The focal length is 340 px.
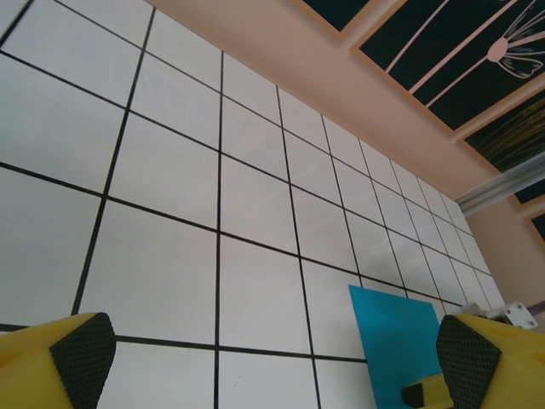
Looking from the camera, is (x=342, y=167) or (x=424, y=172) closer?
(x=342, y=167)

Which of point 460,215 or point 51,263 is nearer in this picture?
point 51,263

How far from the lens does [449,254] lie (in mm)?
640

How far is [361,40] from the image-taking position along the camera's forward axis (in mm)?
508

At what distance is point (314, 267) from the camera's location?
366 millimetres

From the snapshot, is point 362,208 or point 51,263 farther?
point 362,208

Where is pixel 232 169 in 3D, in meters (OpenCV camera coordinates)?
(-0.041, -0.039, 0.360)

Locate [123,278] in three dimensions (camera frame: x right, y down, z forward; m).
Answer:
(-0.102, 0.049, 0.232)

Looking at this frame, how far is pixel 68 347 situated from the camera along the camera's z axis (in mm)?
76

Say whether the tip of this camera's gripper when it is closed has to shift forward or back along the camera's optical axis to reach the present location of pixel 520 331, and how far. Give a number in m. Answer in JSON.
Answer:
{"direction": "back", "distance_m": 0.017}

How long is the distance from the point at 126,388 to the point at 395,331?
0.31m

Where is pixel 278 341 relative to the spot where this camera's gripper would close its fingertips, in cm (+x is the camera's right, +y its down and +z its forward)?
(0.5, 8.1, 19.4)

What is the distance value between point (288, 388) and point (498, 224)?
2.606ft

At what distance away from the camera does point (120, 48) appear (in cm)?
34.2

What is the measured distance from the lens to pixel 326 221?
426 millimetres

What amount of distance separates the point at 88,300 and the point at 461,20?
1.948 feet

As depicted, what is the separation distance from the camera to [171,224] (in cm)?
27.8

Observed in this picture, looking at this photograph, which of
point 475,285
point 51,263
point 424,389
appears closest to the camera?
point 51,263

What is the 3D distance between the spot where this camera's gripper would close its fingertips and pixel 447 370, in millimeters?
47

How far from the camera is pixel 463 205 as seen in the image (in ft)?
2.94

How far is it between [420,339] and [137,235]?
37.2 centimetres

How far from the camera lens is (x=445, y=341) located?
91 mm

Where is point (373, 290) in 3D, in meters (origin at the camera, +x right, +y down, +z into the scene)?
(0.127, 0.104, 0.415)

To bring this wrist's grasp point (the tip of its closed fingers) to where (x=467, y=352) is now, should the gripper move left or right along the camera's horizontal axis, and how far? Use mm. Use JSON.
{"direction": "right", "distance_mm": 46}

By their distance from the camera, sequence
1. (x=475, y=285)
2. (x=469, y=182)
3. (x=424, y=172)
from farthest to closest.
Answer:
1. (x=469, y=182)
2. (x=424, y=172)
3. (x=475, y=285)

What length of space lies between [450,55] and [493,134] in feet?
0.85

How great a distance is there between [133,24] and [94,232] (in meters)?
0.27
